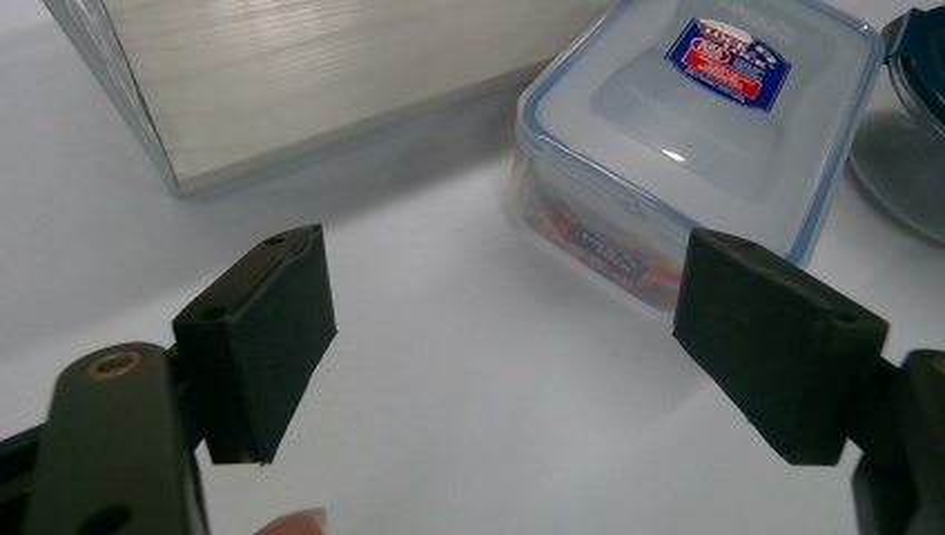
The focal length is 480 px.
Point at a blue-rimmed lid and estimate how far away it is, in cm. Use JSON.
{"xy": [696, 134], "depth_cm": 19.3}
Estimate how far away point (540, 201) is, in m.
0.216
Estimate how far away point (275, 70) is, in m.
0.254
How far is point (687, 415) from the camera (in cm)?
21.0
